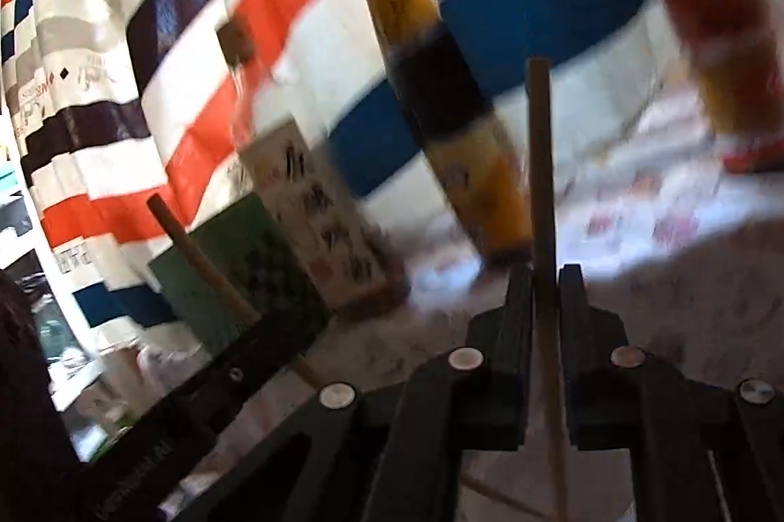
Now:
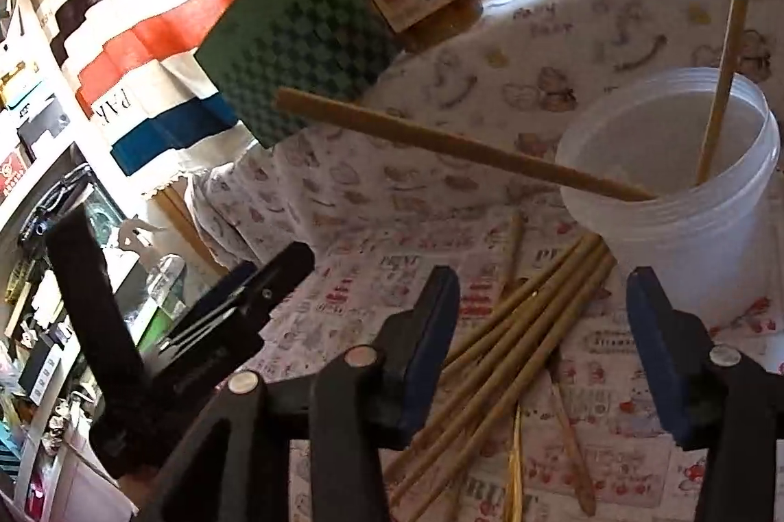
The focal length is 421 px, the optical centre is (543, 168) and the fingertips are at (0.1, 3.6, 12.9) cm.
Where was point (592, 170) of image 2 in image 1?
[497, 485]
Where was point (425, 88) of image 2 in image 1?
[360, 363]
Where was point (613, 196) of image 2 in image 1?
[513, 506]
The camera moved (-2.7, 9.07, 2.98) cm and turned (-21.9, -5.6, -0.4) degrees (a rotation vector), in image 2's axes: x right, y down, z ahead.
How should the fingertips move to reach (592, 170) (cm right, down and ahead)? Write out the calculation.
In image 1: (497, 485)
Lens distortion: too large to triangulate
Depth ≈ 20.3 cm
Right of the camera = (x - centre x) · depth / focal length = (592 - 543) · 20.3 / 421 = 2.4 cm
Down from the camera = (y - centre y) · depth / focal length = (170 - 168) · 20.3 / 421 = 0.1 cm
Offset = (right, down, depth) - fingertips = (2.4, 0.1, 20.3) - (0.1, 3.6, 12.9) = (2.3, -3.5, 7.4) cm
Is that point where the fingertips would close? no
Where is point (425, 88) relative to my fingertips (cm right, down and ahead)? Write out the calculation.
In image 1: (360, 363)
Lens distortion: too large to triangulate
Depth ≈ 29.9 cm
Right of the camera ≈ -8.8 cm
Down from the camera ≈ -5.9 cm
Offset = (right, down, depth) - fingertips = (-8.8, -5.9, 29.9) - (0.1, 3.6, 12.9) = (-8.9, -9.5, 17.0) cm
Is that point where the fingertips would close? no
